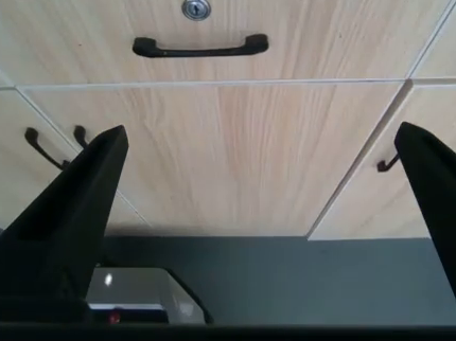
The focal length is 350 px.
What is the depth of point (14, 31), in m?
0.32
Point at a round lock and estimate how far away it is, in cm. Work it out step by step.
Pixel: (195, 7)
Endpoints: (181, 9), (210, 9)
Apparent size = 210 - 181 = 29 px
Actual size: about 2.5 cm
Depth = focal length * actual size / apparent size = 350 * 2.5 / 29 = 30.2 cm
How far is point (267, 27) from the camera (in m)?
0.32
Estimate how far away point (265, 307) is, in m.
1.00
